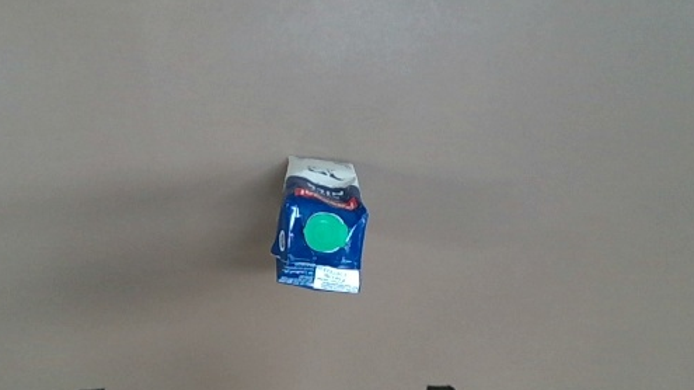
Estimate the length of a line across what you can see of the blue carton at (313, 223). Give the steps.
Real size ~ 7.1 cm
Edge pixels: (280, 220), (365, 229)
Apparent size = sqrt((365 - 280)**2 + (229 - 220)**2) = 85 px
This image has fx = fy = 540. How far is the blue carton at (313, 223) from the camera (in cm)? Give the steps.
Distance = focal length * real size / apparent size = 540 * 7.1 / 85 = 45.1 cm
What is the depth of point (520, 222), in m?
0.654
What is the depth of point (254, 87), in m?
0.612
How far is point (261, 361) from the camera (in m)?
0.681
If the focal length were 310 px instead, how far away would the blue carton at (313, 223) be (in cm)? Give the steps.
Distance = focal length * real size / apparent size = 310 * 7.1 / 85 = 25.9 cm
